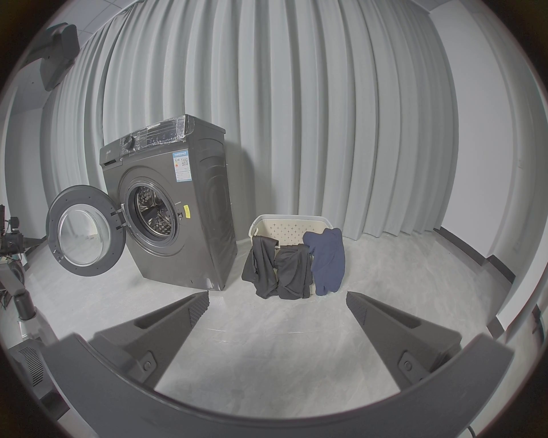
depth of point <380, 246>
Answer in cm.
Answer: The depth is 108.5 centimetres.
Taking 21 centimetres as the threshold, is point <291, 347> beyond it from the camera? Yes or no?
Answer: Yes
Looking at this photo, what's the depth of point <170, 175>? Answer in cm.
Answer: Depth: 48.2 centimetres.
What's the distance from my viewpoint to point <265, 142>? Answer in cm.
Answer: 90.4 centimetres from the camera.
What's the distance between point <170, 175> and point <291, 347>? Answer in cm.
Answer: Roughly 82.9 centimetres in a straight line.
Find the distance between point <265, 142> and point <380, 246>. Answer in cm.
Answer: Close to 122.3 centimetres.
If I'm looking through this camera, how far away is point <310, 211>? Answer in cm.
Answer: It's 104.3 centimetres away.
